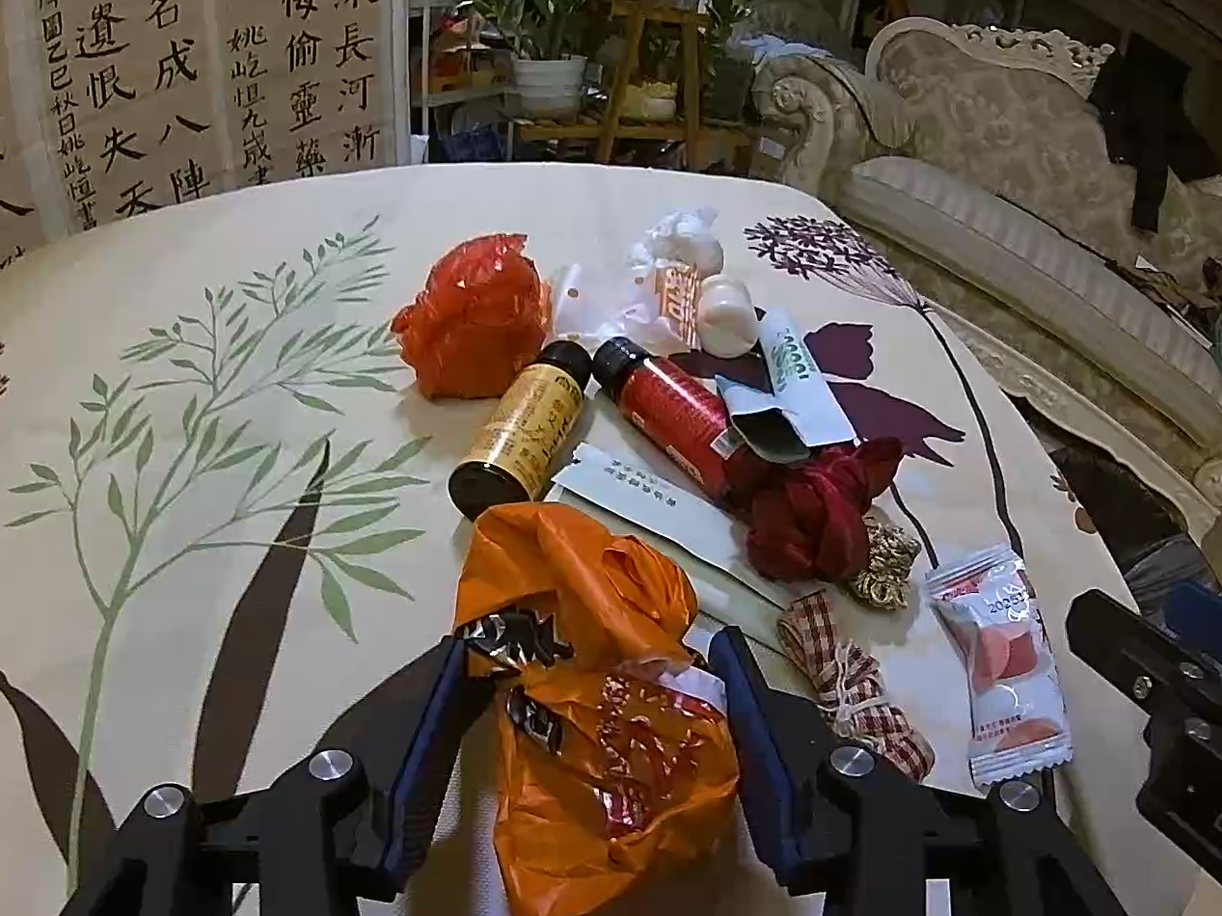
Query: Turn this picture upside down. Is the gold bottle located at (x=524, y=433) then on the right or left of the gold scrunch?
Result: right
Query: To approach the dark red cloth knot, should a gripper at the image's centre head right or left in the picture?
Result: right
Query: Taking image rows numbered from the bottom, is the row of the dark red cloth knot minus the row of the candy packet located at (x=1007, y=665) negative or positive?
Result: positive
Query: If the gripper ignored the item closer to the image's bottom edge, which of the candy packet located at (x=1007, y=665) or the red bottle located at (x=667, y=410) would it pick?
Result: the red bottle
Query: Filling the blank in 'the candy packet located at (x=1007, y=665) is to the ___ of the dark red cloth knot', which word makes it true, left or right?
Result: right
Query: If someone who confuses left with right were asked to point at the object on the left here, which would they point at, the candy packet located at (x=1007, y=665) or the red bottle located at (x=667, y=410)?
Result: the candy packet
